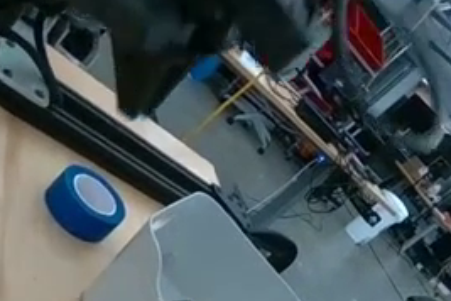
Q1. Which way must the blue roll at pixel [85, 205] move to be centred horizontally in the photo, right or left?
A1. right

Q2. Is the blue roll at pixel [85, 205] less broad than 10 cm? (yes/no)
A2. Yes

